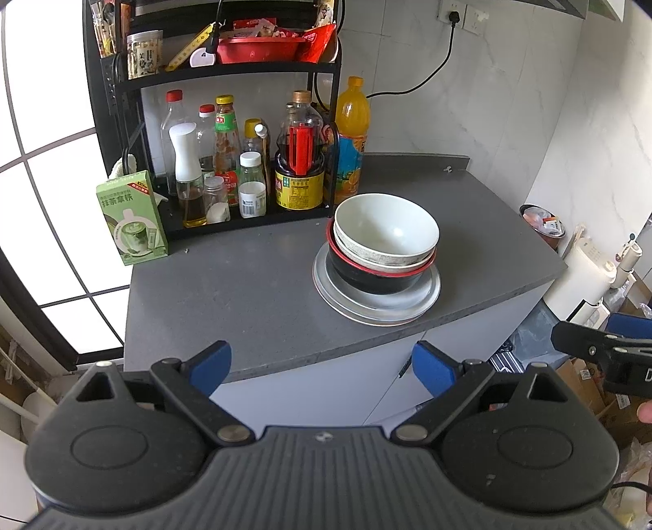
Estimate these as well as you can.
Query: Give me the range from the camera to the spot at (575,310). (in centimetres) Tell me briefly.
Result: The range from the camera to the spot at (575,310) is 77.2 cm.
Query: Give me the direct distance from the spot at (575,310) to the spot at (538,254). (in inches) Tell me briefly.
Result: The distance separating the spot at (575,310) and the spot at (538,254) is roughly 14.0 in.
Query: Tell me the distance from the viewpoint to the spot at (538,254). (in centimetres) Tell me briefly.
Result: The spot at (538,254) appears at a camera distance of 66.7 cm.
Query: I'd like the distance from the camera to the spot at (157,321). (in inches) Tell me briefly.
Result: The range from the camera to the spot at (157,321) is 17.0 in.
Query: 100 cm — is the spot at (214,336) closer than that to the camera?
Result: Yes.
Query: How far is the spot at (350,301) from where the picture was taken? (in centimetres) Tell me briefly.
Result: Relative to the camera, the spot at (350,301) sits at a depth of 44.2 cm.
